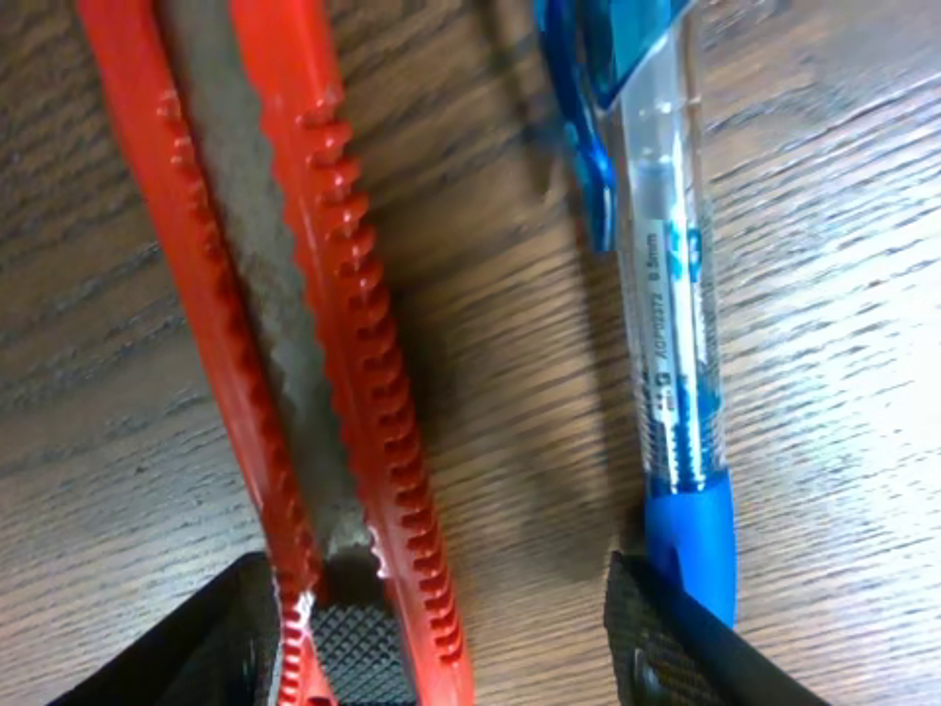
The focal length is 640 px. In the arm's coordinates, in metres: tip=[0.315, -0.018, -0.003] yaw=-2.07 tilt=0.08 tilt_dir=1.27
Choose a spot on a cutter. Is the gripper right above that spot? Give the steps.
Cutter: pixel (314, 295)
Going straight down, the gripper lands at: (444, 581)
Gap right in the image ≈ -0.017 m
Gap up in the image ≈ 0.044 m
Image right, in the arm's axes = (cos(yaw), sin(yaw)) = (cos(-2.07), sin(-2.07)) = (-0.479, -0.878)
Image up, in the arm's axes = (-sin(yaw), cos(yaw)) = (0.878, -0.479)
Move = gap right × image right + gap up × image up = -0.017 × (-0.479, -0.878) + 0.044 × (0.878, -0.479) = (0.047, -0.006) m
Goal = tip + move = (0.315, -0.018) + (0.047, -0.006) = (0.362, -0.024) m
Distance to move = √(0.047² + (-0.006)²) = 0.047 m
Lined up (within 0.02 m)? 0.047 ≥ 0.02, so no
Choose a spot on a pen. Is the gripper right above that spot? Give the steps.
Pen: pixel (669, 295)
Going straight down, the gripper lands at: (444, 581)
Gap right in the image ≈ 0.026 m
Gap up in the image ≈ 0.046 m
Image right, in the arm's axes = (cos(yaw), sin(yaw)) = (cos(-2.07), sin(-2.07)) = (-0.479, -0.878)
Image up, in the arm's axes = (-sin(yaw), cos(yaw)) = (0.878, -0.479)
Move = gap right × image right + gap up × image up = 0.026 × (-0.479, -0.878) + 0.046 × (0.878, -0.479) = (0.028, -0.045) m
Goal = tip + move = (0.315, -0.018) + (0.028, -0.045) = (0.343, -0.063) m
Distance to move = √(0.028² + (-0.045)²) = 0.053 m
Lined up (within 0.02 m)? 0.053 ≥ 0.02, so no
